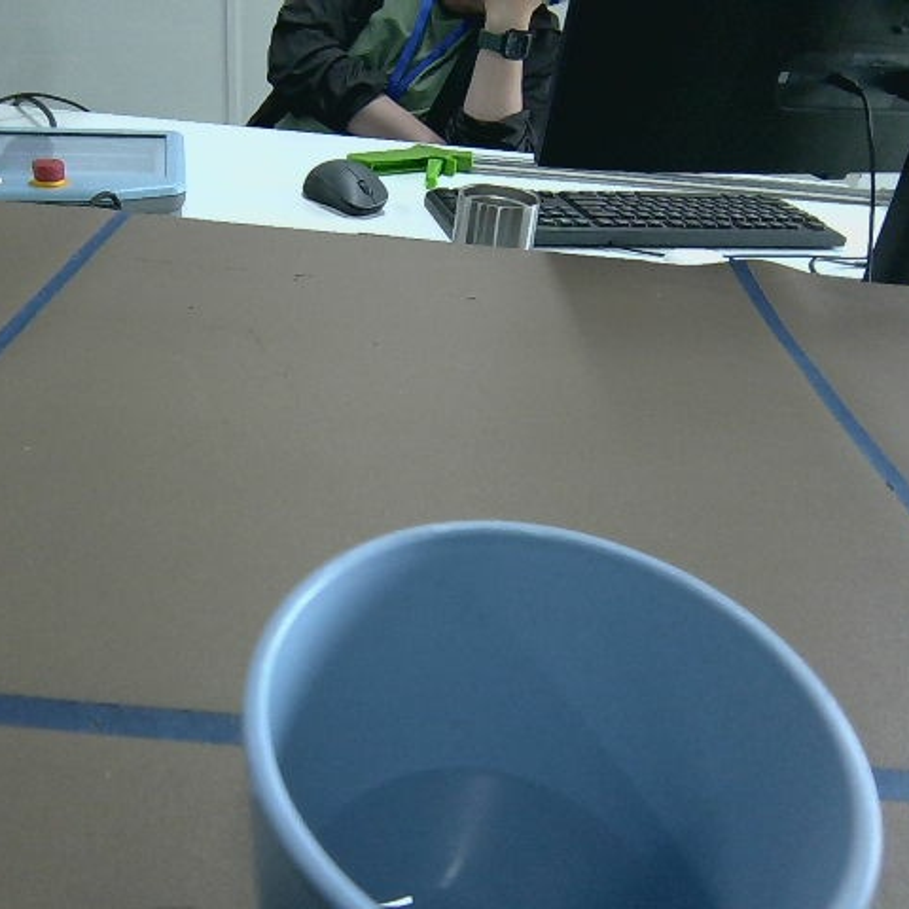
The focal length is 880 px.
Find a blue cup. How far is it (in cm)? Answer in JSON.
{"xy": [504, 714], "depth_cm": 16.3}
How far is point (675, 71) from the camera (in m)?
0.599
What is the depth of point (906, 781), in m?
0.240
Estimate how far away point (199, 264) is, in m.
0.512
